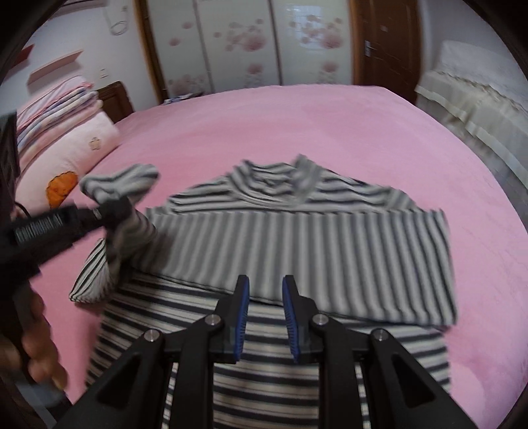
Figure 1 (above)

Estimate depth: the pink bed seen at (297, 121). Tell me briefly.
0.511 m.
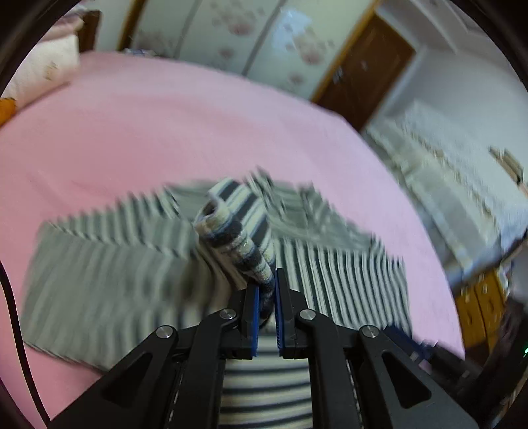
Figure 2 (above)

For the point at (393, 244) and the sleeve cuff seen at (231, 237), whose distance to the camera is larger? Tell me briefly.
the point at (393, 244)
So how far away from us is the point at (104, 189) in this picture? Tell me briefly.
Depth: 0.202 m.
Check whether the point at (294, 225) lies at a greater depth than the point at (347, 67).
no
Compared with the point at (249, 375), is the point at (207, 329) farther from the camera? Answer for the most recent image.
no
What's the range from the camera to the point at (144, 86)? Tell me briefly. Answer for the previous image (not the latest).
Depth: 1.385 m.
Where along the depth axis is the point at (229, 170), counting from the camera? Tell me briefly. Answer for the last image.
Its depth is about 0.330 m.
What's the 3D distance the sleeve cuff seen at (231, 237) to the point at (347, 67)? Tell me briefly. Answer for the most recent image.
About 2.702 m.
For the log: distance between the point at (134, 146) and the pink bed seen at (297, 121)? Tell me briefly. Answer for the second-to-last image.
0.632 m
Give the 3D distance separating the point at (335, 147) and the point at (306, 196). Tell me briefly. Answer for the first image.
Around 0.190 m.
